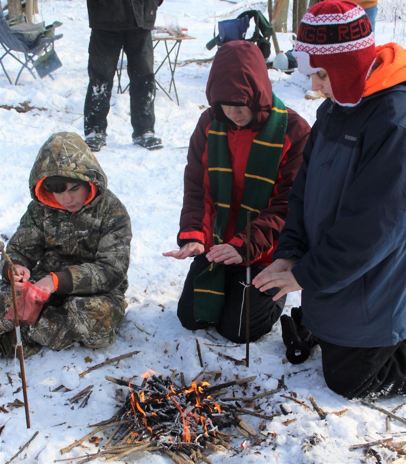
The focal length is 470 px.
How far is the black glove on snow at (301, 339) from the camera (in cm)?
287.3
